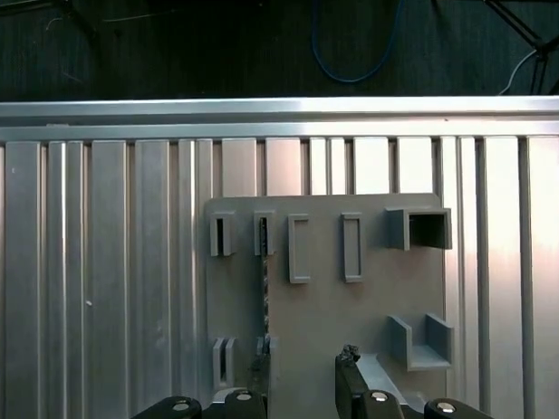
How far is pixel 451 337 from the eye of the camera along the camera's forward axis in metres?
0.279

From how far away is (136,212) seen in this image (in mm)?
324

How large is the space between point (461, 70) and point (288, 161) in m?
1.071

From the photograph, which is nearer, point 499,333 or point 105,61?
point 499,333

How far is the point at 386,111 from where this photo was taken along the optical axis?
329 mm

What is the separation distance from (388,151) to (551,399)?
26.8 centimetres

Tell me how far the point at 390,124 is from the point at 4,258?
1.229 feet

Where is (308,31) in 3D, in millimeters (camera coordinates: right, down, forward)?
(92, -568, 1145)

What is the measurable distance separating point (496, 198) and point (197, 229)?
10.74 inches

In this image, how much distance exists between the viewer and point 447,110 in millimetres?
329

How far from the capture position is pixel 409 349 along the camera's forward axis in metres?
0.277

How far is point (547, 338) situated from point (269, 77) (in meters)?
1.009

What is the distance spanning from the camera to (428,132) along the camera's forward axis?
328mm

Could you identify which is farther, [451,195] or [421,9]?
[421,9]

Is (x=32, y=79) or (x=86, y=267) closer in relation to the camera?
(x=86, y=267)

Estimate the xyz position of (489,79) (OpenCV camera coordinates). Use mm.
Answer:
(667, -414, 1138)

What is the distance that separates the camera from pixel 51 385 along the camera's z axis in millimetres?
319

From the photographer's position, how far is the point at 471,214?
325 millimetres

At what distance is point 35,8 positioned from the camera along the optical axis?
1.129 meters

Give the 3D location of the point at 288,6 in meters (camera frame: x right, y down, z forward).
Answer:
(0.029, -0.649, 1.148)

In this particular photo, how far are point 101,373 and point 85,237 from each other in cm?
12.4
